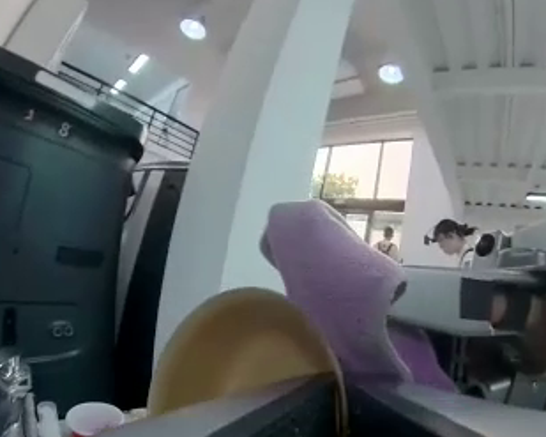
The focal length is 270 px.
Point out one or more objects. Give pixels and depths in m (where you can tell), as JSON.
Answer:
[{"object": "bowl", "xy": [239, 344], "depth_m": 0.129}, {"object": "cloth", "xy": [336, 280]}, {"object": "white column", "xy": [253, 145], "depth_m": 0.520}]

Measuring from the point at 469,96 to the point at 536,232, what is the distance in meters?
2.467

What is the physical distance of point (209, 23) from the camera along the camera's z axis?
14.454 feet

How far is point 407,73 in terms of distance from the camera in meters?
1.740

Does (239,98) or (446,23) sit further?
(446,23)

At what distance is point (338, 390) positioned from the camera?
0.289ft

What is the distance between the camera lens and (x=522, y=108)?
1.731 metres

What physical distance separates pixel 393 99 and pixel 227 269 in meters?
5.961

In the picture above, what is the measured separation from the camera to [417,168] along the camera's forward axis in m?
4.845

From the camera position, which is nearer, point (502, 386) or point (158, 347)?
point (502, 386)

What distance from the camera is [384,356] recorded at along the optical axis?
7.6 centimetres

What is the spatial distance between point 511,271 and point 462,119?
2999 millimetres

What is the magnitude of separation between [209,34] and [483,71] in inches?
186.92

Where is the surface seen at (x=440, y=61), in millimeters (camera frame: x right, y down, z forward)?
(1271, -1321, 1736)

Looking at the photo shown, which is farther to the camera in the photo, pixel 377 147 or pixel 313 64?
pixel 377 147

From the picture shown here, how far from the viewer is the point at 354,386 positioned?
8.4cm

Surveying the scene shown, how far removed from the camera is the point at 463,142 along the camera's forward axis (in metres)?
2.618

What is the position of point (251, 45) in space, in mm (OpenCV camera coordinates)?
(-71, -451, 658)
